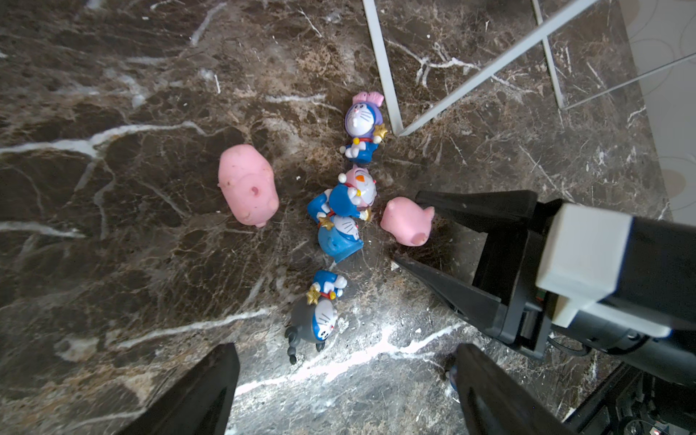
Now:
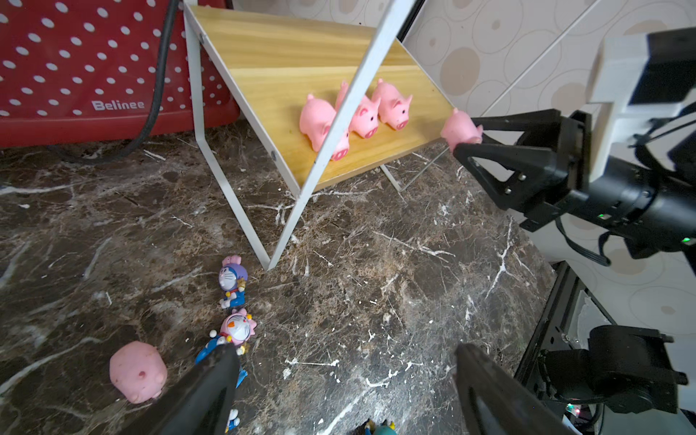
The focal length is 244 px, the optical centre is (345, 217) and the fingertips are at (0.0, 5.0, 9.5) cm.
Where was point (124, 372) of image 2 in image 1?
[237, 177]
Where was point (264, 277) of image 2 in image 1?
[391, 144]
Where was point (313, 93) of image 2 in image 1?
out of view
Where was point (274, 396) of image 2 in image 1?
[377, 283]
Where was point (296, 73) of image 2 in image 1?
out of view
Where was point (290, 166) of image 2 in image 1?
out of view
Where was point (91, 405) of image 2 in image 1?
[190, 205]
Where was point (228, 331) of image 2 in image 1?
[356, 185]
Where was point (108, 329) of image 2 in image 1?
[214, 123]
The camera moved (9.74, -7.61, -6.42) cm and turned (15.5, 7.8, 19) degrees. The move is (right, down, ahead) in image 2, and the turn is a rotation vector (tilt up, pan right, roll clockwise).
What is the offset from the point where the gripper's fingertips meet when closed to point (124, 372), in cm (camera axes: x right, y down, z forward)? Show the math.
In image 1: (237, 177)
Lens distortion: small, but non-square pixels can throw off triangulation
Depth ≈ 19.3 cm
Right of the camera ≈ -17.6 cm
Down from the camera ≈ 11.6 cm
Offset = (right, down, depth) − fingertips = (-17.6, 11.6, 19.3) − (0.0, 5.0, 9.5) = (-17.6, 6.6, 9.8) cm
Is that point where the fingertips would close? no
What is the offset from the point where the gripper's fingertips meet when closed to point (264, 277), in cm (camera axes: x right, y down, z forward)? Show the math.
In image 1: (391, 144)
Lens distortion: small
Without the rotation = (391, 144) rotated by (-15.5, -7.8, -19) degrees = (342, 207)
Disparity in x = 342 − 264 = 78 px
Pixels from centre = 342 − 345 = -3 px
Depth = (focal length × move right − pixels from centre × move ahead) / disparity = (244 × 9.74 − (-3) × (-6.42)) / 78 = (2376.56 − 19.26) / 78 = 2357.3 / 78 = 30.2 cm
Right of the camera ≈ -10.0 cm
Down from the camera ≈ 7.1 cm
Offset = (right, down, depth) − fingertips = (-10.0, 7.1, 30.2) − (0.0, 5.0, 9.5) = (-10.0, 2.1, 20.7) cm
Is that point where the fingertips would close? no
